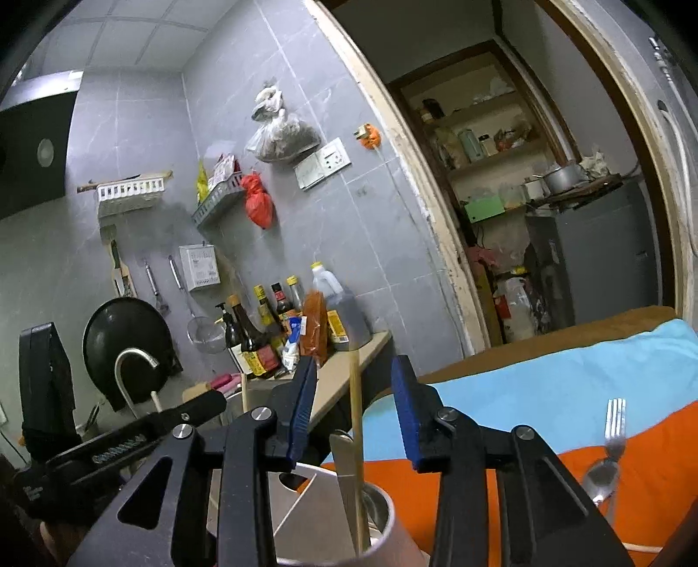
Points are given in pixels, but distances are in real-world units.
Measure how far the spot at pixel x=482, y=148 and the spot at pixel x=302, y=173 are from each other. 147.3 cm
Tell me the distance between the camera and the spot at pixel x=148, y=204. 71.0 cm
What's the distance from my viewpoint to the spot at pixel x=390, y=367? 79.1 cm
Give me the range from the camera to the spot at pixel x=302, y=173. 72.2 cm
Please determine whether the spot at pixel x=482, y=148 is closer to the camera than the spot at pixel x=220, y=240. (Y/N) N
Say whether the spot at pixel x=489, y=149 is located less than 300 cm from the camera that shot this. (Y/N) Y
